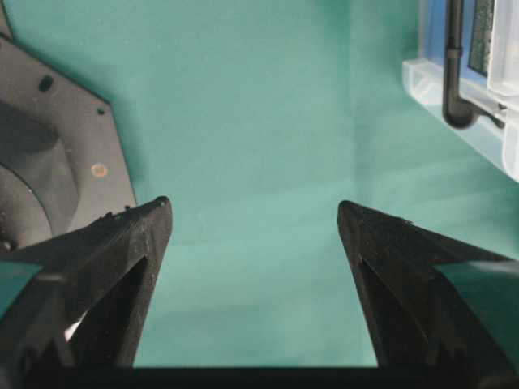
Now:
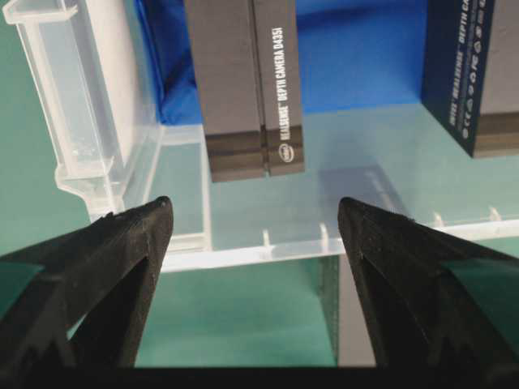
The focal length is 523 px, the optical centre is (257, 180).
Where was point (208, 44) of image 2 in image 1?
out of view
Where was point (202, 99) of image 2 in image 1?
out of view
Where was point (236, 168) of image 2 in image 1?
out of view
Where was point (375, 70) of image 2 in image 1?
out of view
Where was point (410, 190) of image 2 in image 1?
out of view
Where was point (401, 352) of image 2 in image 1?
on the gripper
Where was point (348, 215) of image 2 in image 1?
on the gripper
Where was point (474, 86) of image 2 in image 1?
out of view
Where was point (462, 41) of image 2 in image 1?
out of view
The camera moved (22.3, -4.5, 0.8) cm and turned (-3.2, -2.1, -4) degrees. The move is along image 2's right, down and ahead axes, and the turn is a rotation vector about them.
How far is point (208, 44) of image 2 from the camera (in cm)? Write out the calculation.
Same point in image 1: out of view, so can't triangulate
Depth by eye ≈ 26.2 cm
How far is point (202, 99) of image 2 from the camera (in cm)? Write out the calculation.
Same point in image 1: out of view, so can't triangulate
Depth by eye ≈ 27.6 cm
